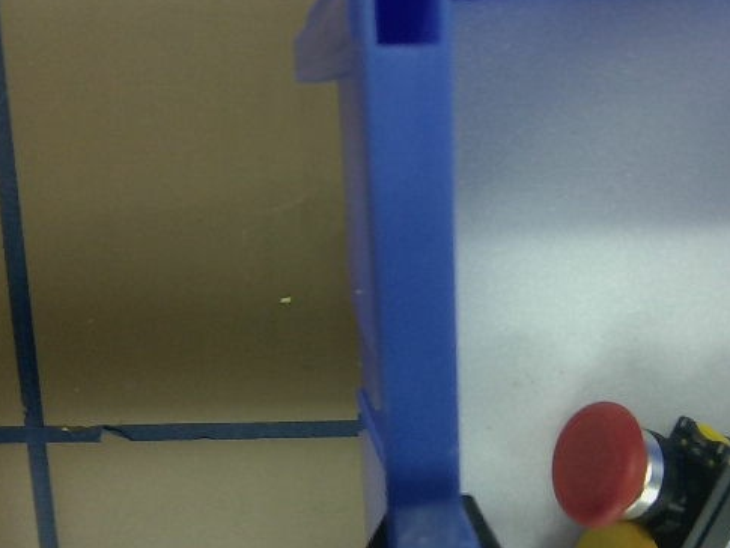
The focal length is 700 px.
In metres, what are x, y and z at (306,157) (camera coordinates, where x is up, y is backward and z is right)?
(0.060, -0.362, -0.030)

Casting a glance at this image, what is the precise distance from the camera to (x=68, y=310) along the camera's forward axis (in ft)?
1.213

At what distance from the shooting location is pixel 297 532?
0.410 metres

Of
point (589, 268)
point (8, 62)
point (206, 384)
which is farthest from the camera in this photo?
point (206, 384)

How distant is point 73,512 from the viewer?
1.298 ft

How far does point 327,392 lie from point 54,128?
0.196 m

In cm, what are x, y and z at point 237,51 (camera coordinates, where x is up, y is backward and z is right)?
(11.0, -34.8, -6.3)

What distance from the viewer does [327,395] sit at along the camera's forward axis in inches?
15.41

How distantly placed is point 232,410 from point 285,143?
0.150m

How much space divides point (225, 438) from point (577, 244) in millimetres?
240

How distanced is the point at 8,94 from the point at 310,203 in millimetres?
156

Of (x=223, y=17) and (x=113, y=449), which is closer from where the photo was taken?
(x=223, y=17)

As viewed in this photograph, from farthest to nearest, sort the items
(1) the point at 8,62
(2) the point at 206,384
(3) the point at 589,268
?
(2) the point at 206,384
(1) the point at 8,62
(3) the point at 589,268

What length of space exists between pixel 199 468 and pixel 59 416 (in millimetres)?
81

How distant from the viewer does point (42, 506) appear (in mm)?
394

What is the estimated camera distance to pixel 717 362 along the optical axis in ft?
0.829

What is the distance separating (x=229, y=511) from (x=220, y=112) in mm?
225

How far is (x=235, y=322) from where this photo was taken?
1.241 ft

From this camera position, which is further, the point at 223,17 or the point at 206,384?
the point at 206,384

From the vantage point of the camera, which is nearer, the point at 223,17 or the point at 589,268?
the point at 589,268

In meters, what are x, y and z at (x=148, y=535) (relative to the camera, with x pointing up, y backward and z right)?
(-0.151, -0.402, -0.125)

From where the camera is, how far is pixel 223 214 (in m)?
0.365

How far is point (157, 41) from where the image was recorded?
34.4 cm
